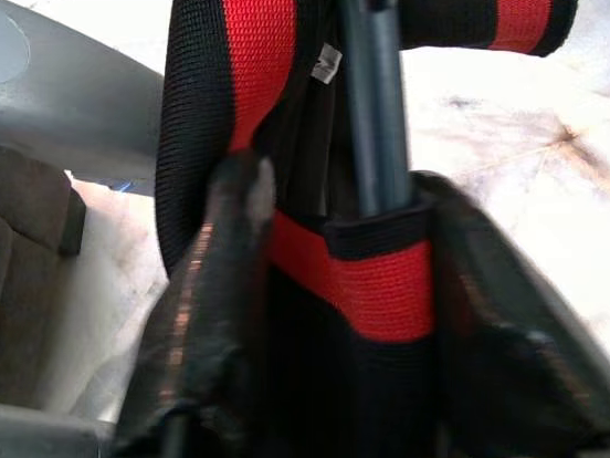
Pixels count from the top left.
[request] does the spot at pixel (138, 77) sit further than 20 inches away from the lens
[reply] no
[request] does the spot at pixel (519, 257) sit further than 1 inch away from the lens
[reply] yes
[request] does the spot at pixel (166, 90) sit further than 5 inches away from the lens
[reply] no
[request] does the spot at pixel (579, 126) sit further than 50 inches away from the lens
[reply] no
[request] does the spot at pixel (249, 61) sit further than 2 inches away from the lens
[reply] yes
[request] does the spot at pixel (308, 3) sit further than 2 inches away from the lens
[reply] yes
